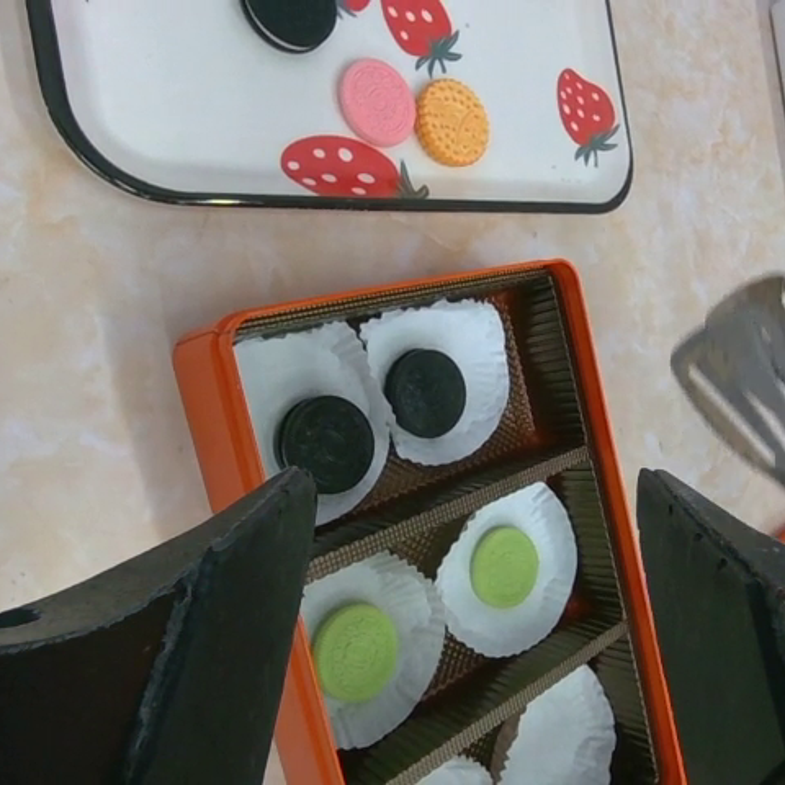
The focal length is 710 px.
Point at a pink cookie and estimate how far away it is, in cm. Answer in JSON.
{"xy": [376, 97], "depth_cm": 36.8}
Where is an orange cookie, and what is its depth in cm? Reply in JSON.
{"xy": [453, 123], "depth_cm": 39.3}
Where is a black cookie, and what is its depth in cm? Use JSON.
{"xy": [324, 440], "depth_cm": 32.9}
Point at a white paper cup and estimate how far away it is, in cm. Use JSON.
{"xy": [300, 367], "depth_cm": 32.6}
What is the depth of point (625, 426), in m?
0.49
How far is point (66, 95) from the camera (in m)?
0.28
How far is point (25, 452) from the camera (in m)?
0.27
